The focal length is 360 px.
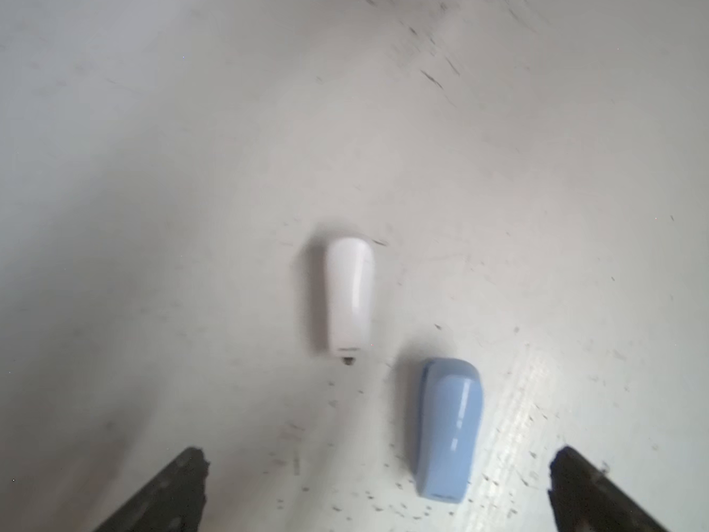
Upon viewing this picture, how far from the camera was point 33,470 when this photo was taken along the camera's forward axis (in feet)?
0.602

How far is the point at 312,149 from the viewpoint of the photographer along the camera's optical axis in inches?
9.32

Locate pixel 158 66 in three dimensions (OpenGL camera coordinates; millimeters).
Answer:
(-134, 129, -253)

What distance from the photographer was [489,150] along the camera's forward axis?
24.0cm

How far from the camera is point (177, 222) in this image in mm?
221

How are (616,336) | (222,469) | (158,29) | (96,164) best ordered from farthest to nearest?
(158,29) > (96,164) > (616,336) > (222,469)

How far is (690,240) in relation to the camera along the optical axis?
0.735ft

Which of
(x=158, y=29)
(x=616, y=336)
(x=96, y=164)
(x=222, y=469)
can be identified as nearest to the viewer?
(x=222, y=469)

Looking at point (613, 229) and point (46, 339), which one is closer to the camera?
point (46, 339)

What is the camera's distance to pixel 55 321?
20.4 centimetres

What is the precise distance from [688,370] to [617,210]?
0.099 m

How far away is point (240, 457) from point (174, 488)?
4.37 inches

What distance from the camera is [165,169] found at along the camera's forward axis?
23.1cm

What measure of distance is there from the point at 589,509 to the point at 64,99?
330 millimetres

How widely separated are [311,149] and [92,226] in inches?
5.37

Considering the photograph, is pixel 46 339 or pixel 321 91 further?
pixel 321 91

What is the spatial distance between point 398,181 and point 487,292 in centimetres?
8.7

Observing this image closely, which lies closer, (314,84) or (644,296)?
(644,296)

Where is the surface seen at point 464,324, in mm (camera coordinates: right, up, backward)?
(64, -31, -206)

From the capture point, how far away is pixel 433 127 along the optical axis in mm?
244

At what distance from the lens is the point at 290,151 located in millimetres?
236

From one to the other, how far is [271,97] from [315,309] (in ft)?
0.466

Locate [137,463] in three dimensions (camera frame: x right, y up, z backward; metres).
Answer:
(-0.106, -0.091, -0.184)
